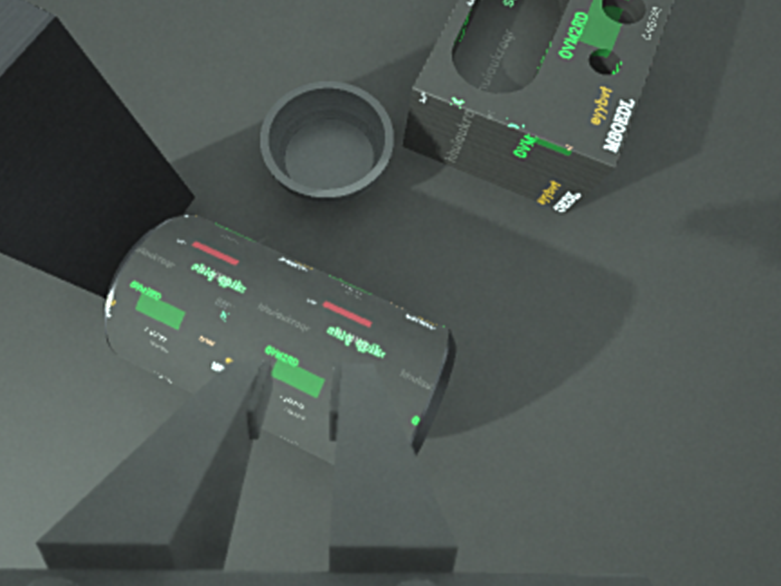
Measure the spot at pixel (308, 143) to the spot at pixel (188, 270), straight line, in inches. 5 inches
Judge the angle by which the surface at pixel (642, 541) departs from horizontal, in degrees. 0°
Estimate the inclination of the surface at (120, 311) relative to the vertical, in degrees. 60°
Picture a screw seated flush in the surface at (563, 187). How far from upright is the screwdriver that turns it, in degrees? 90°
